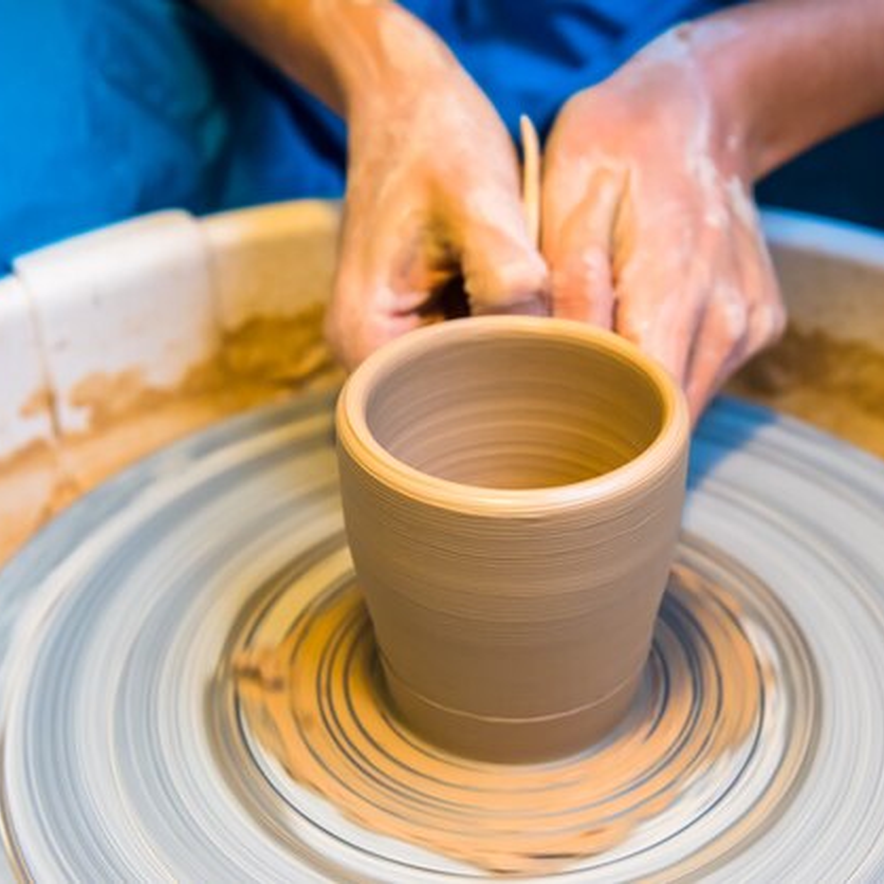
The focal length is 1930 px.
- the clay cup rim at 506,498 span: 9.0 cm
- viewer distance to the clay cup rim at 506,498: 47.6 cm
